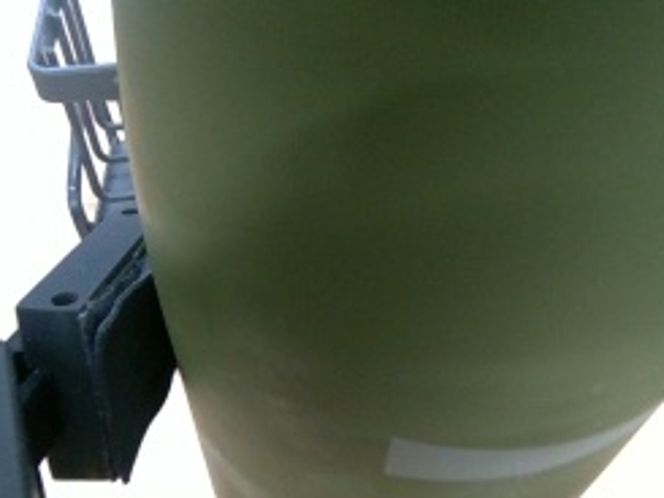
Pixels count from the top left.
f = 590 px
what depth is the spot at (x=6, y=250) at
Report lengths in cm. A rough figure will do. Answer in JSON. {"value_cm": 24}
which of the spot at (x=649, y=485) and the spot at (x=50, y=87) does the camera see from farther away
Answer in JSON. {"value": "spot at (x=649, y=485)"}
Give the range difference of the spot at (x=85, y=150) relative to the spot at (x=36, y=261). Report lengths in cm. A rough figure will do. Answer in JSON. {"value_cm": -5}
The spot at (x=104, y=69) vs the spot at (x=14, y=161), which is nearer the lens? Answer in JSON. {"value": "spot at (x=104, y=69)"}
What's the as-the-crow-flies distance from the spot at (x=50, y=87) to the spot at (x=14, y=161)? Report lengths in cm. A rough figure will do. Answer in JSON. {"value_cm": 15}
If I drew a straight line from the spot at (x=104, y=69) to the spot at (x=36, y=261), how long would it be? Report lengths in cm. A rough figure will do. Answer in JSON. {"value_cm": 12}
